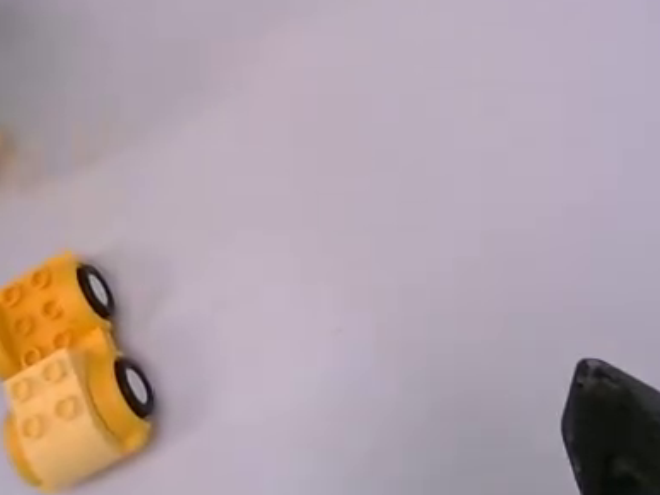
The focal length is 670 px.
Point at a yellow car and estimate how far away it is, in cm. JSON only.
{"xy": [69, 379], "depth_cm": 27.4}
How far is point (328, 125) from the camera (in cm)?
32.6
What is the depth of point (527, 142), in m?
0.299
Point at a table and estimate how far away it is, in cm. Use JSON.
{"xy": [372, 132], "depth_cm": 31.9}
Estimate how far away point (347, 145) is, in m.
0.320
